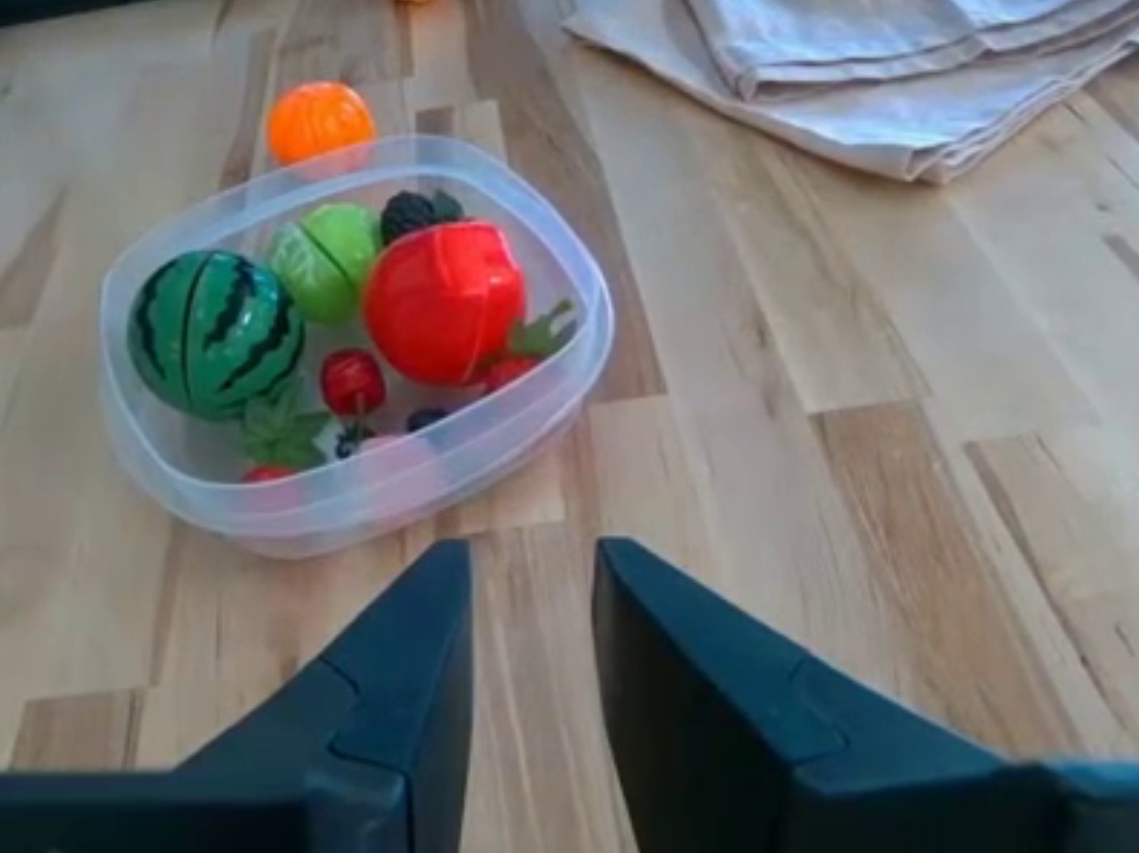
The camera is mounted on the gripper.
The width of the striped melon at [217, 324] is 0.06 m.
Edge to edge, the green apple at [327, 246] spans 0.03 m.
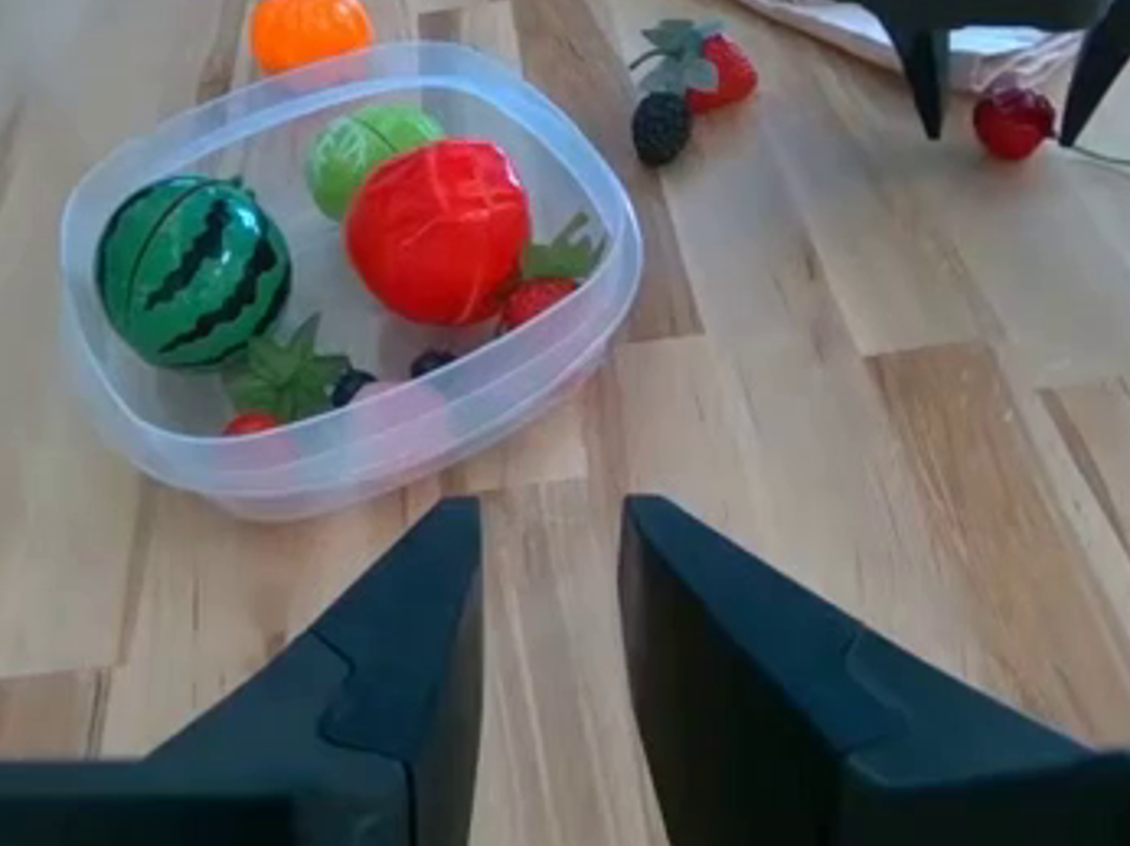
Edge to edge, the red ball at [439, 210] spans 0.05 m.
